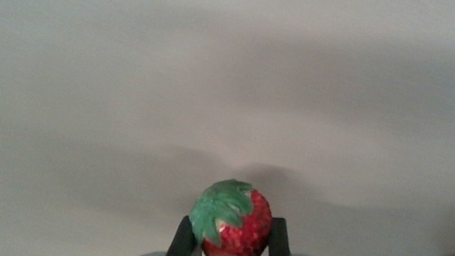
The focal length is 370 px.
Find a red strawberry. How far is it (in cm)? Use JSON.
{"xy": [231, 218], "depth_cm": 13.5}
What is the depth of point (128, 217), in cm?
19.4
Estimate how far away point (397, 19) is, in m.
0.155
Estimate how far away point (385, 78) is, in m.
0.162
